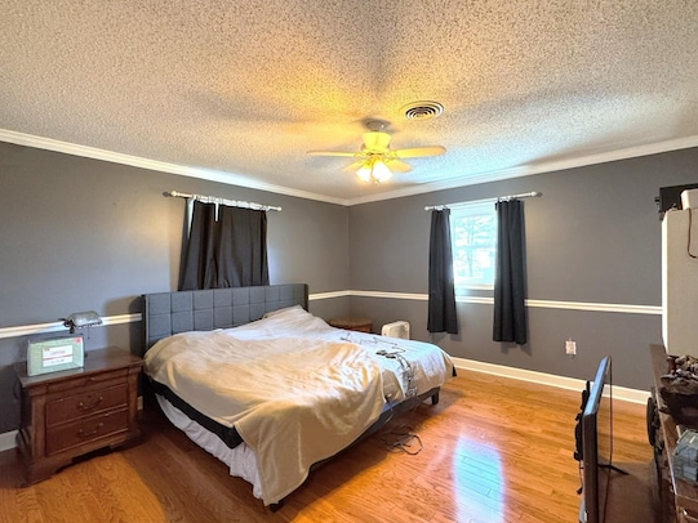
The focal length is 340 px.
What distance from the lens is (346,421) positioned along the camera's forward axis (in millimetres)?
2163

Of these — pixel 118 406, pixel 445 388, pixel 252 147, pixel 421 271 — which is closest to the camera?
pixel 118 406

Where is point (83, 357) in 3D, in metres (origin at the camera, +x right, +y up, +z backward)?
(-1.97, -0.72, -2.54)

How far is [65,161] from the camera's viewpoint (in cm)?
290

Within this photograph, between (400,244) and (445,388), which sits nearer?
(445,388)

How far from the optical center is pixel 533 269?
374 cm

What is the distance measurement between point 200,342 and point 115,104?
6.33 ft

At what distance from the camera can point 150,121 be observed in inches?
96.9

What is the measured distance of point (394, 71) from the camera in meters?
1.80

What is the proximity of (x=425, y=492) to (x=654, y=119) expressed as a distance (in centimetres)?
306

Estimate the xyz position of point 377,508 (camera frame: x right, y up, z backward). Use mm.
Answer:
(162, -1394, -1882)

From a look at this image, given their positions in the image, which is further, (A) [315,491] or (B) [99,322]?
(B) [99,322]

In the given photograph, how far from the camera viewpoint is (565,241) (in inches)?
139

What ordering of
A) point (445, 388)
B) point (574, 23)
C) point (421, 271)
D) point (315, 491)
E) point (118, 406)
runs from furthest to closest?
1. point (421, 271)
2. point (445, 388)
3. point (118, 406)
4. point (315, 491)
5. point (574, 23)

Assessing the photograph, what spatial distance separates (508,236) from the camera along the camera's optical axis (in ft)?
12.5

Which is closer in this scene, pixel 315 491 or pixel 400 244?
pixel 315 491

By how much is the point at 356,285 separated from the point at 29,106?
161 inches

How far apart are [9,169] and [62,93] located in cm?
112

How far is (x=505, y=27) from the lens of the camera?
1479 mm

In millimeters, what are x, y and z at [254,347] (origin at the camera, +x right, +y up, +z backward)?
(-862, -793, -3115)

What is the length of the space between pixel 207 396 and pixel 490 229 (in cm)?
353

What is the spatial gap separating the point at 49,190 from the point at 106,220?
440mm

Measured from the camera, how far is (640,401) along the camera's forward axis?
10.2 ft
